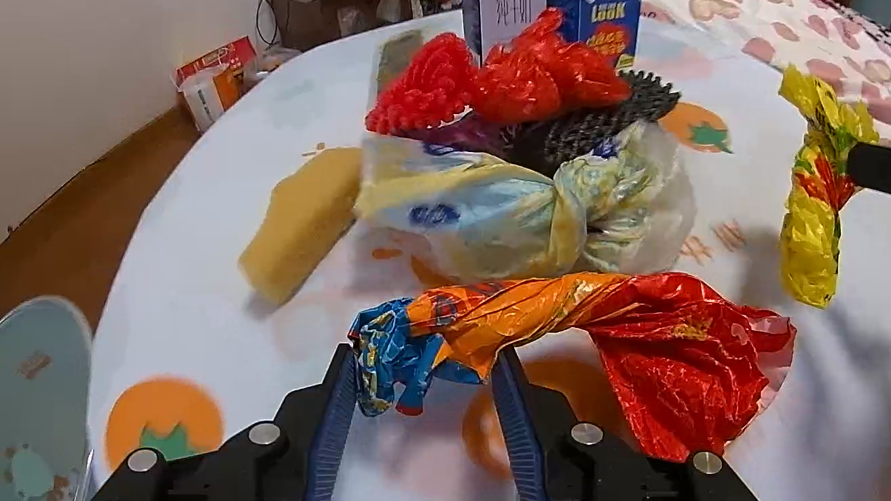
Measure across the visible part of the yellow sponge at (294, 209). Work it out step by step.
Actual size ≈ 3.8 cm
Endpoints: (272, 191), (335, 242)
Size in the image = √((335 − 272)² + (242 − 191)²) = 81 px
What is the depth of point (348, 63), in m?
0.320
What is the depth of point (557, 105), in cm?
17.2
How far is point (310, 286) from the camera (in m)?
0.182
